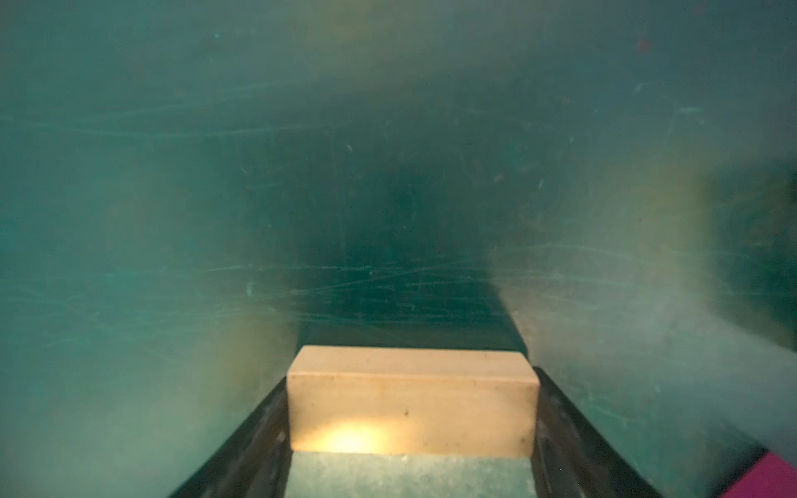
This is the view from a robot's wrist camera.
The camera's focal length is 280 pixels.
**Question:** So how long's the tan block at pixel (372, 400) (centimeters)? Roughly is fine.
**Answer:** 7 cm

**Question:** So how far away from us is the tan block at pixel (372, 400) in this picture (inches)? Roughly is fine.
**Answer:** 3 in

